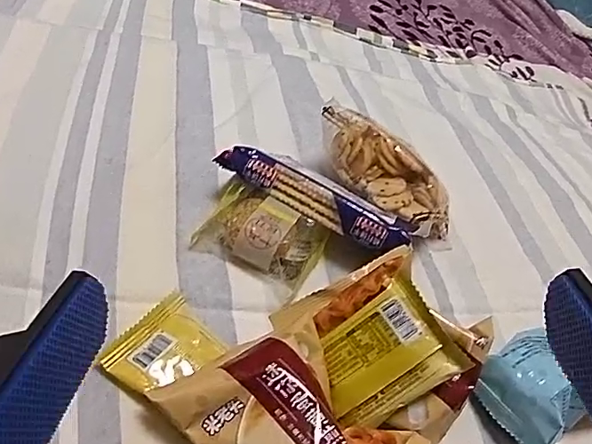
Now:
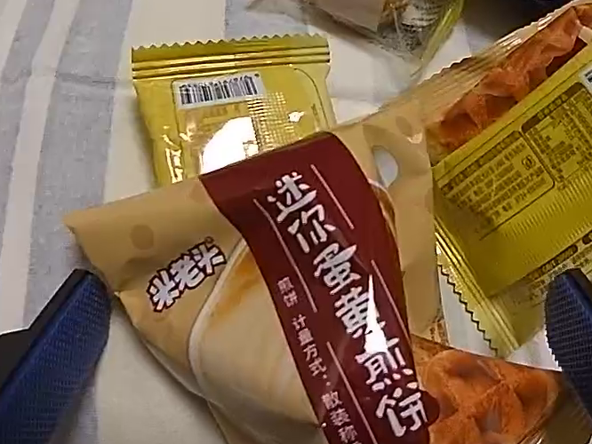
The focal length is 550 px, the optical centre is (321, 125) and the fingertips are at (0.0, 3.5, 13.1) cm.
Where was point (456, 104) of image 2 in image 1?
[312, 318]
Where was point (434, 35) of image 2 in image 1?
[305, 267]
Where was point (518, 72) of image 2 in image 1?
[347, 302]
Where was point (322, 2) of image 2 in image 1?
[235, 249]
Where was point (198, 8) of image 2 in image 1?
[159, 250]
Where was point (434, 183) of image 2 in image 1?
[302, 360]
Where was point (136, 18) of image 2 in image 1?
[121, 258]
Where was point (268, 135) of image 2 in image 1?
[193, 362]
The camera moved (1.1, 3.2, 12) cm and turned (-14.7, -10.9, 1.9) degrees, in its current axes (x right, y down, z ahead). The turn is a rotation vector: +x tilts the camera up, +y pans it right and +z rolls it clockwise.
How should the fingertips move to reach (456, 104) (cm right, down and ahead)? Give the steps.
In image 1: (312, 318)
Lens distortion: too large to triangulate
Estimated depth ≈ 14.3 cm
Right of the camera = (x - centre x) · depth / focal length = (456 - 321) · 14.3 / 550 = 3.5 cm
Down from the camera = (y - centre y) · depth / focal length = (104 - 125) · 14.3 / 550 = -0.5 cm
Offset = (right, down, depth) - fingertips = (3.5, -0.5, 14.3) - (0.0, 3.5, 13.1) = (3.5, -4.0, 1.2) cm
If I closed now, would that point be between the fingertips? no
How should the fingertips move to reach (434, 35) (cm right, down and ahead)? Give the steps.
In image 1: (305, 267)
Lens distortion: too large to triangulate
Estimated depth ≈ 17.4 cm
Right of the camera = (x - centre x) · depth / focal length = (434 - 321) · 17.4 / 550 = 3.6 cm
Down from the camera = (y - centre y) · depth / focal length = (35 - 125) · 17.4 / 550 = -2.8 cm
Offset = (right, down, depth) - fingertips = (3.6, -2.8, 17.4) - (0.0, 3.5, 13.1) = (3.6, -6.3, 4.3) cm
If I closed now, would that point be between the fingertips? no
